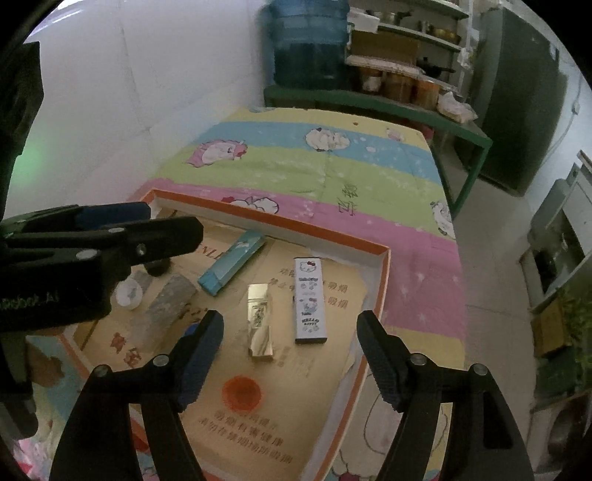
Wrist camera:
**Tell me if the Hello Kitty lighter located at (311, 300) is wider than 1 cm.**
Yes.

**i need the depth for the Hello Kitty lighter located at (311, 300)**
About 18.4 cm.

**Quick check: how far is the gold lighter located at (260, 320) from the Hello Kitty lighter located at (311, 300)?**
About 4.5 cm.

